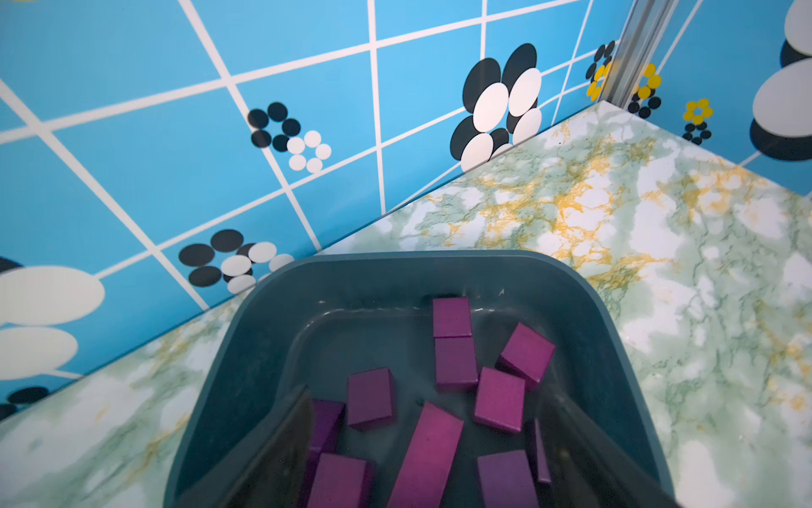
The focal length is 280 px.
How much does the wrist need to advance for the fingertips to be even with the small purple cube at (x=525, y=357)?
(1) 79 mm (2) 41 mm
1
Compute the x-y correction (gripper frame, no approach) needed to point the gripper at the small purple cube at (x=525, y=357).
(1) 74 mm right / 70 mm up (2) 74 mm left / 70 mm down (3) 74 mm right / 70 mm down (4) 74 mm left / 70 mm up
3
